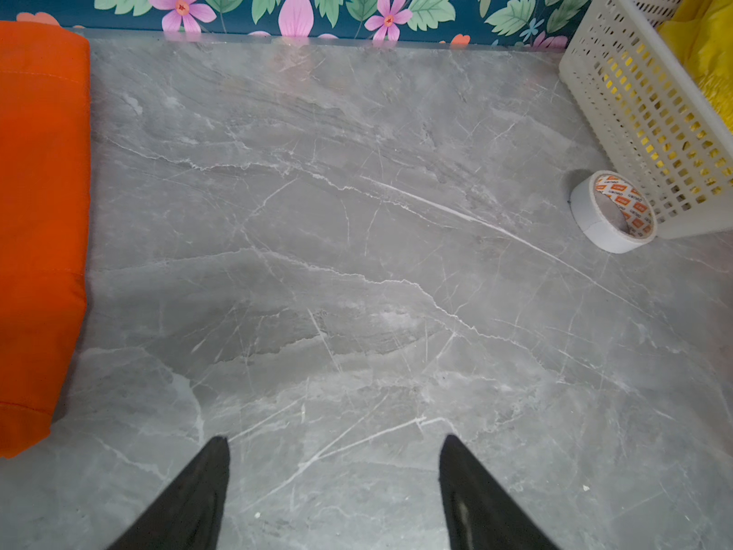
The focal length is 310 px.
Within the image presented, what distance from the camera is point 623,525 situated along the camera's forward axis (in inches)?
10.32

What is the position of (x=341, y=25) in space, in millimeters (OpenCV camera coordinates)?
(-34, -293, 388)

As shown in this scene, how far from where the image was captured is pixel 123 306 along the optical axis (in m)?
0.198

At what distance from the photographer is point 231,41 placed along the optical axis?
0.321 meters

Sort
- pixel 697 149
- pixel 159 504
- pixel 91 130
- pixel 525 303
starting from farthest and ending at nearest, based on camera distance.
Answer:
pixel 697 149 → pixel 525 303 → pixel 91 130 → pixel 159 504

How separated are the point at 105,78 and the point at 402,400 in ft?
1.199

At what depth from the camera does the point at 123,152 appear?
0.236 metres

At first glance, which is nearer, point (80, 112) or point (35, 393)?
point (35, 393)

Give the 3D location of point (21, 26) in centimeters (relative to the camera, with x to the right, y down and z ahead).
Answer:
(-26.1, -17.7, 20.9)

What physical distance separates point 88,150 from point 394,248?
25.4 centimetres

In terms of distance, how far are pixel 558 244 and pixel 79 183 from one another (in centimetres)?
44.3

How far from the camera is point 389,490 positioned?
0.700 ft

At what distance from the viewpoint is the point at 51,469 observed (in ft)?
0.515

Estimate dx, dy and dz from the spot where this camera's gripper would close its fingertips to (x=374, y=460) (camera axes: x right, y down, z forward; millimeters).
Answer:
(14, 71, 124)

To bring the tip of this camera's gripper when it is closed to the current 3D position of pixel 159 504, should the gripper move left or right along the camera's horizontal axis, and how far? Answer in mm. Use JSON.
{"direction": "left", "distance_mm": 34}

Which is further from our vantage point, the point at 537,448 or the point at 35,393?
the point at 537,448

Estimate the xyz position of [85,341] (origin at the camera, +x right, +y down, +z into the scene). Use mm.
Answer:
(-185, 41, 184)

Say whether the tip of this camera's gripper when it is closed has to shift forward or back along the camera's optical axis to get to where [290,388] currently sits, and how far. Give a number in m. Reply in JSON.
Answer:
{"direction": "forward", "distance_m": 0.122}

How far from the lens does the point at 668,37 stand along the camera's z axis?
46.5 cm

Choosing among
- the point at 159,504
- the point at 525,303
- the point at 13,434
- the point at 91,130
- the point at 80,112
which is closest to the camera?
the point at 159,504

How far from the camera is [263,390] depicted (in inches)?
8.21

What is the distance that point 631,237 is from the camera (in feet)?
1.185

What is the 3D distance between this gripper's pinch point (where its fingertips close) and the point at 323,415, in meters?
0.132

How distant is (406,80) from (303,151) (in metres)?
0.177

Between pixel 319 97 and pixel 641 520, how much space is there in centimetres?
45.7

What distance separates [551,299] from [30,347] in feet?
1.353

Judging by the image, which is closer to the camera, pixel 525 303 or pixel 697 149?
pixel 525 303
